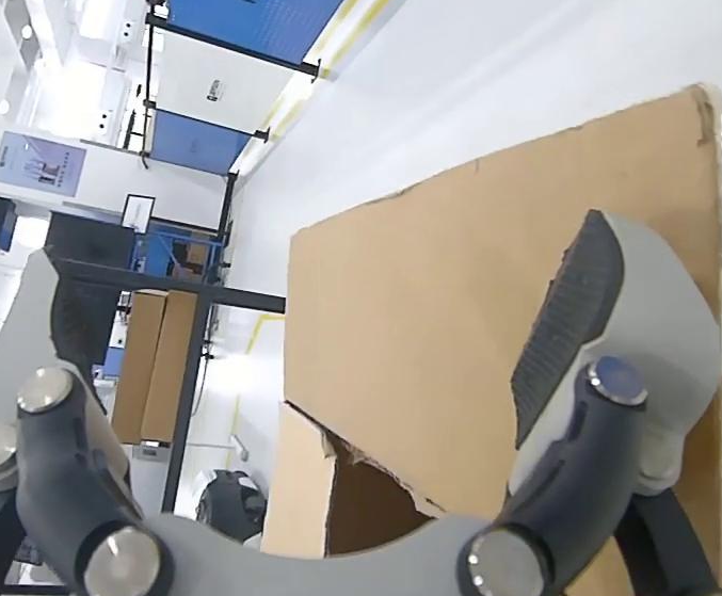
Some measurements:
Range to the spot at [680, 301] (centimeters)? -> 8.5
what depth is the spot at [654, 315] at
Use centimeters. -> 8.3
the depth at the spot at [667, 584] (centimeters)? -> 8.3
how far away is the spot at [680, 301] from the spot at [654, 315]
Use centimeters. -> 0.6
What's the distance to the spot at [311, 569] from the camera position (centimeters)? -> 7.0
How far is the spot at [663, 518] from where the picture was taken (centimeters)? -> 8.7
